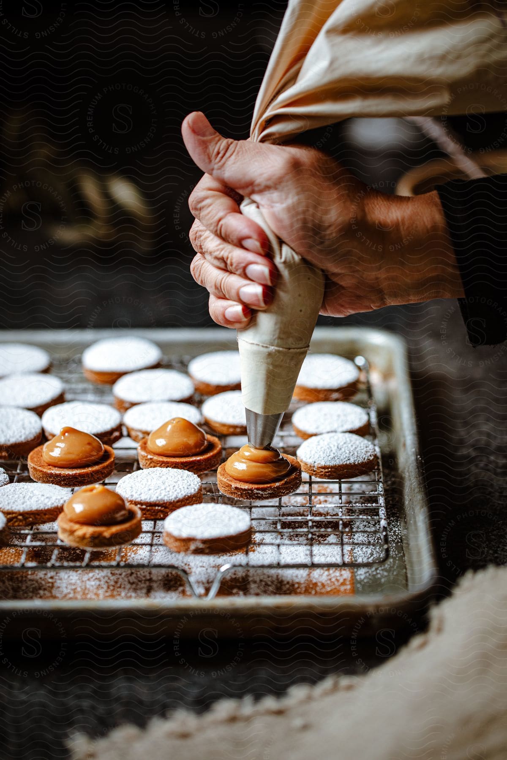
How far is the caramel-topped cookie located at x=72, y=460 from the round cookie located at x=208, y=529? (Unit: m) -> About 0.108 metres.
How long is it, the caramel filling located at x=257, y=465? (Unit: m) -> I'd put the caramel filling located at x=257, y=465 at 0.038 metres.
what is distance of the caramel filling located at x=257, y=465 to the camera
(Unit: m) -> Depth: 0.646 metres.
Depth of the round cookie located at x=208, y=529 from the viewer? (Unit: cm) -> It's roughly 61.1 centimetres from the lens.
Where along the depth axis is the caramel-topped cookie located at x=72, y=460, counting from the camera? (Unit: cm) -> It's 67.0 centimetres away.
